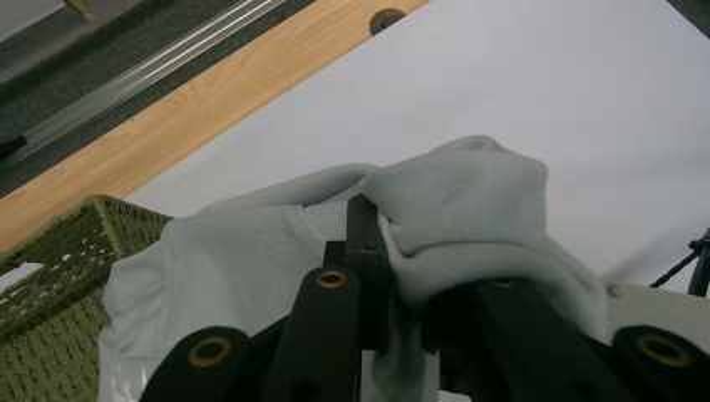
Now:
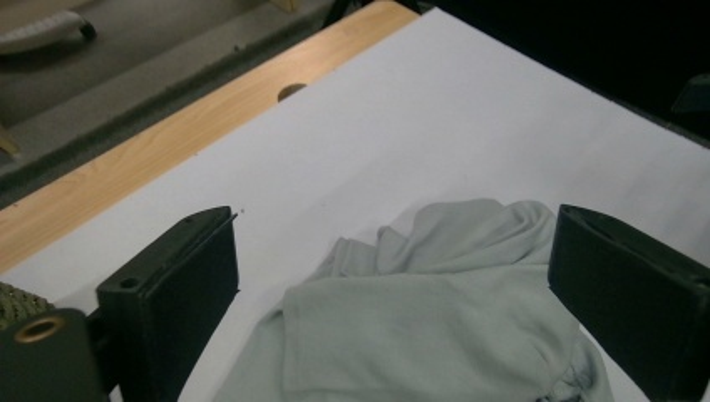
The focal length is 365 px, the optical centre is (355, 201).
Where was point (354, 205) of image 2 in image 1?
hidden
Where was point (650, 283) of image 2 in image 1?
on the gripper
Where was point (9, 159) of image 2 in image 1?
[83, 20]
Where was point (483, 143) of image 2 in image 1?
[581, 114]
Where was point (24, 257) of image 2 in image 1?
[148, 170]
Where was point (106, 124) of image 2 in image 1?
out of view
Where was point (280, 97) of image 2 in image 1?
[375, 27]
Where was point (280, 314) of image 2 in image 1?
hidden
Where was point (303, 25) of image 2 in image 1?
out of view
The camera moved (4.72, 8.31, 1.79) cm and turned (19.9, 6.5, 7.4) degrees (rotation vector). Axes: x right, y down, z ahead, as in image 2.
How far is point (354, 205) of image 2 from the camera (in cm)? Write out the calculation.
Same point in image 1: hidden, so can't triangulate
Depth by eye ≈ 35.7 cm
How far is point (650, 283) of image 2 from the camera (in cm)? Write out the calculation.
Same point in image 1: it moves with the camera, so can't triangulate
Depth by eye ≈ 6.5 cm
